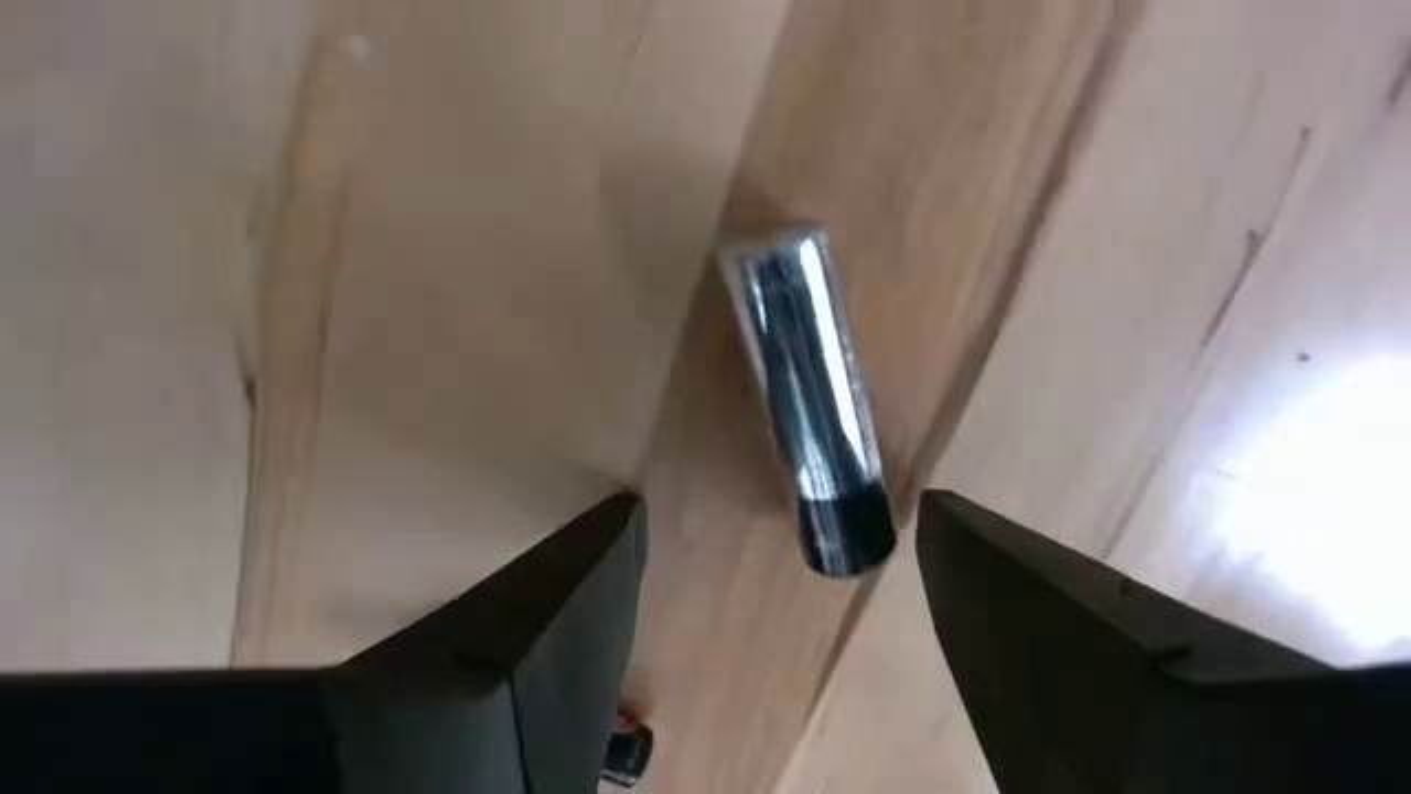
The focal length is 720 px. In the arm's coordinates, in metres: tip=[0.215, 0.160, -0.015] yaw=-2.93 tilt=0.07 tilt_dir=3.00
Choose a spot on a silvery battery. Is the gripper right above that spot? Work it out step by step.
Silvery battery: at (808, 431)
Going straight down, the gripper lands at: (788, 521)
Error right in the picture ≈ 0.000 m
Error up in the picture ≈ 0.020 m
Picture right, in the arm's axes = (cos(yaw), sin(yaw)) = (cos(-2.93), sin(-2.93)) = (-0.978, -0.210)
Picture up, in the arm's axes = (-sin(yaw), cos(yaw)) = (0.210, -0.978)
Move = error right × picture right + error up × picture up = 0.000 × (-0.978, -0.210) + 0.020 × (0.210, -0.978) = (0.004, -0.020) m
New position = tip + move = (0.215, 0.160) + (0.004, -0.020) = (0.219, 0.140) m
Length of the move = √(0.004² + (-0.020)²) = 0.02040 m
Lined up (within 0.02 m)? 0.02040 ≥ 0.02, so no
